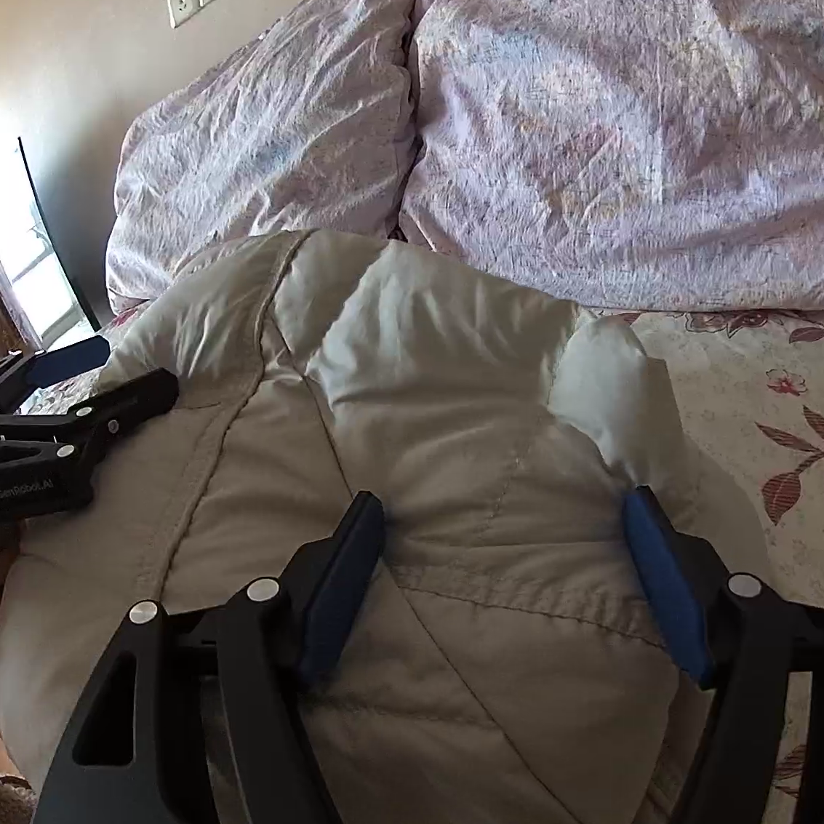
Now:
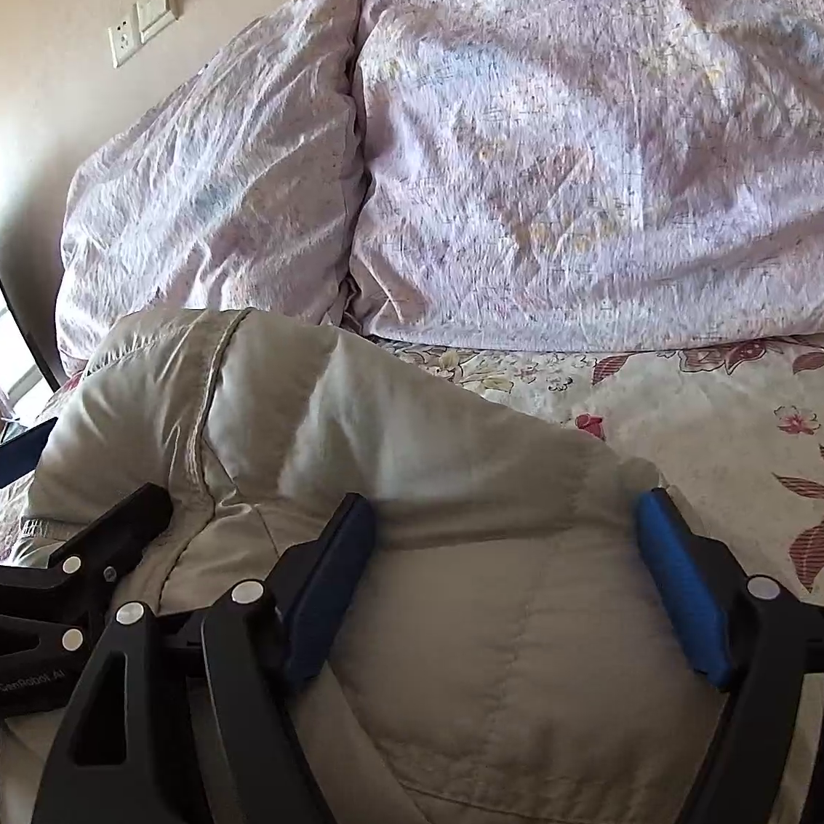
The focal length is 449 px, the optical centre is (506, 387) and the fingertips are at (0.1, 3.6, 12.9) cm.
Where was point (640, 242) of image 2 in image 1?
[658, 214]
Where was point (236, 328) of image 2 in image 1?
[308, 235]
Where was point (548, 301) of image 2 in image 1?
[573, 260]
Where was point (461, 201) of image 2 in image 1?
[502, 167]
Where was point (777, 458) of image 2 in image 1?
[763, 411]
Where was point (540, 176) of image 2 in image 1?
[573, 150]
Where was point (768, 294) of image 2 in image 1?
[771, 269]
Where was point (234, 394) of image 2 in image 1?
[300, 278]
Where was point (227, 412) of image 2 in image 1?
[292, 289]
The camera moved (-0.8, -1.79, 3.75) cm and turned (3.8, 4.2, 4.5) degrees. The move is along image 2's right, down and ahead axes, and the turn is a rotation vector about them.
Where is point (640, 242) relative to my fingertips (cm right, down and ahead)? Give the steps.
Match in image 1: (658, 214)
Lens distortion: too large to triangulate
Depth by eye ≈ 26.3 cm
Right of the camera ≈ 8.4 cm
Down from the camera ≈ -9.1 cm
Offset = (right, down, depth) − fingertips = (8.4, -9.1, 26.3) − (0.1, 3.6, 12.9) = (8.3, -12.7, 13.4) cm
Between the fingers? no
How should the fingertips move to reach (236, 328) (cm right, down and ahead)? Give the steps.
Match in image 1: (308, 235)
Lens distortion: too large to triangulate
Depth by eye ≈ 13.0 cm
Right of the camera ≈ -9.1 cm
Down from the camera ≈ -2.0 cm
Offset = (right, down, depth) − fingertips = (-9.1, -2.0, 13.0) − (0.1, 3.6, 12.9) = (-9.2, -5.6, 0.1) cm
Between the fingers? no
